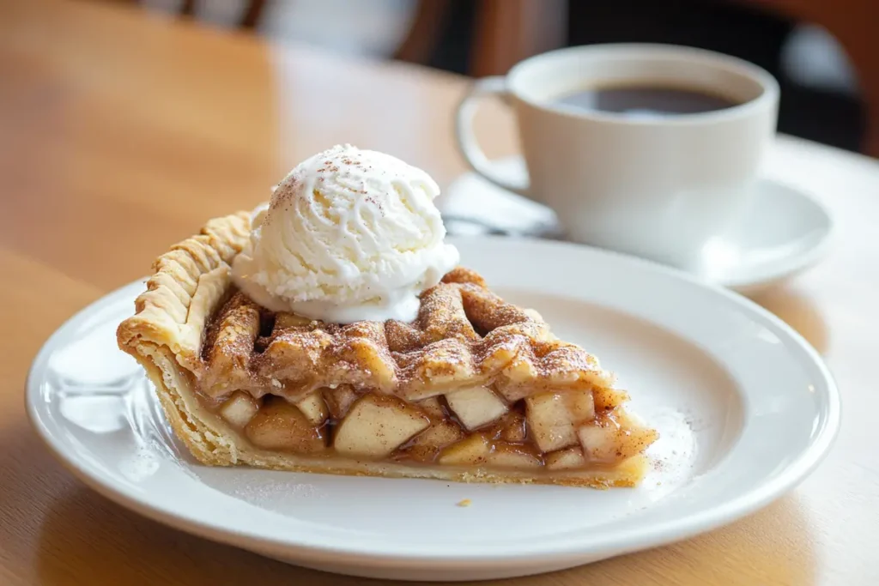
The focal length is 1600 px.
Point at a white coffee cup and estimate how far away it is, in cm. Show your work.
Position in the image: (633, 152)
Edge pixels: (456, 123), (760, 162)
Span in pixels = sqrt((760 - 456)^2 + (162 - 123)^2) = 306 px
True span ≈ 10.0 cm
Depth = focal length * true span / span in pixels = 1600 * 10.0 / 306 = 52.3 cm
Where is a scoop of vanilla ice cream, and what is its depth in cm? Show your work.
Position in the image: (346, 240)
Edge pixels: (232, 268), (441, 219)
Span in pixels = sqrt((441 - 232)^2 + (268 - 219)^2) = 215 px
True span ≈ 5.8 cm
Depth = focal length * true span / span in pixels = 1600 * 5.8 / 215 = 43.2 cm
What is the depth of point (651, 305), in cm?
47.5
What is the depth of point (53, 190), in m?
0.603
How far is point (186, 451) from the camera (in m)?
0.411
